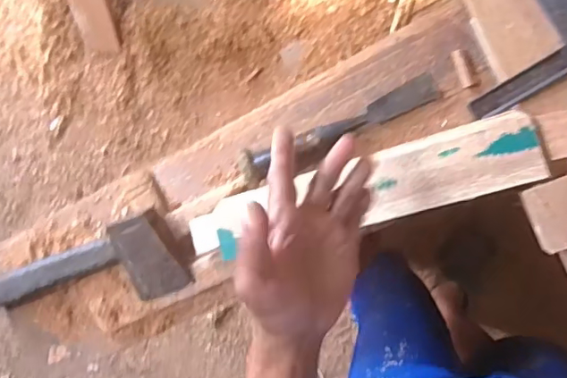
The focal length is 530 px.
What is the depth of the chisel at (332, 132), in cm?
61.1
